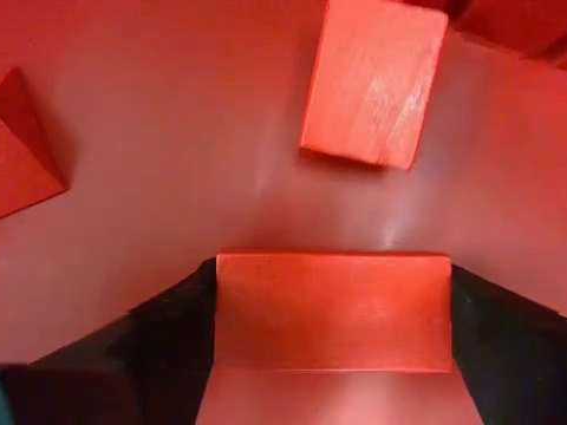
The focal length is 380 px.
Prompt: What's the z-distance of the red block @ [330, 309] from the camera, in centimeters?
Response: 9.6 cm

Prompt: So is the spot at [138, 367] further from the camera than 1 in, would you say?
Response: yes

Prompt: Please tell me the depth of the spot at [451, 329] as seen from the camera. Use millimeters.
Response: 95 mm

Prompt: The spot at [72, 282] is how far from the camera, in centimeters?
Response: 10.6 cm

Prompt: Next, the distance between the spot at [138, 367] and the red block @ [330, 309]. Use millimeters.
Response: 49 mm

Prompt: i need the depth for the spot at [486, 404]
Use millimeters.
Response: 82 mm

